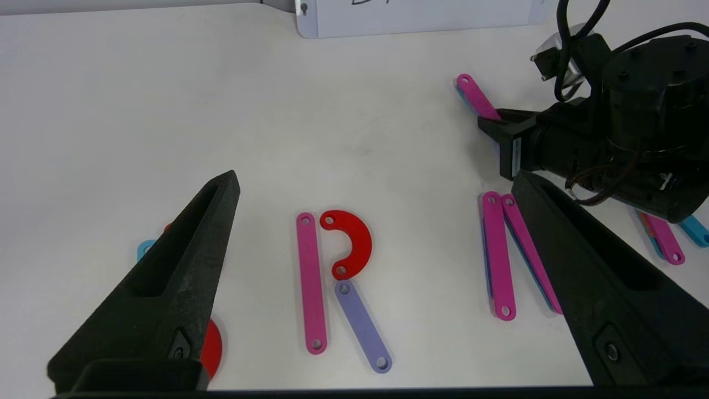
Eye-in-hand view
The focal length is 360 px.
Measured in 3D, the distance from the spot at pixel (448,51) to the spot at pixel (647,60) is 26 centimetres.
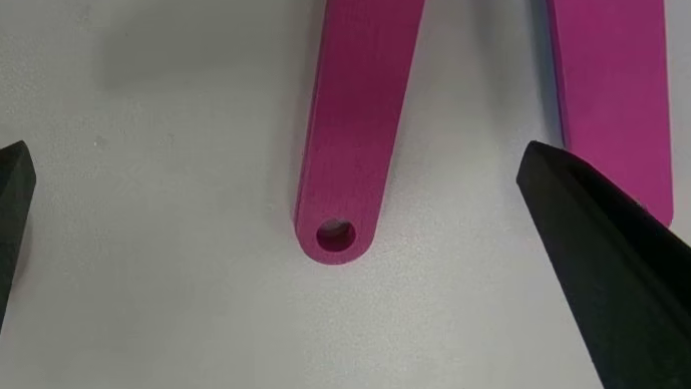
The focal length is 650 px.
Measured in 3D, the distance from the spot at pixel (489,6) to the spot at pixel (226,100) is 6 centimetres.
